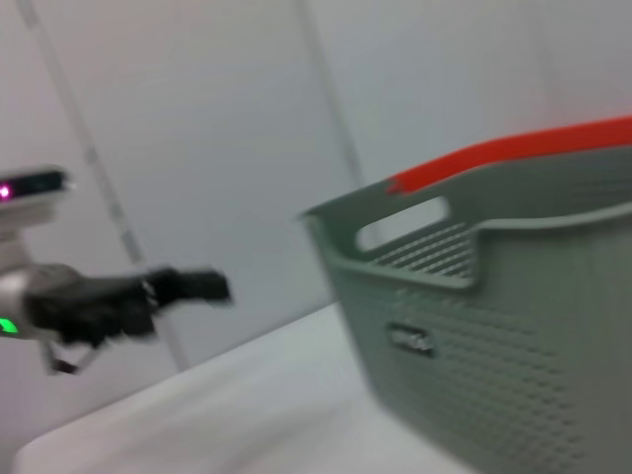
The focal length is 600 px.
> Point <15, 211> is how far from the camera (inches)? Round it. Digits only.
18
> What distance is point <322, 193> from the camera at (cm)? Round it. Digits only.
92
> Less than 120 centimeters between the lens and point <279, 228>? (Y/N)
Y
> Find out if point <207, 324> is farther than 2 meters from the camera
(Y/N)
N
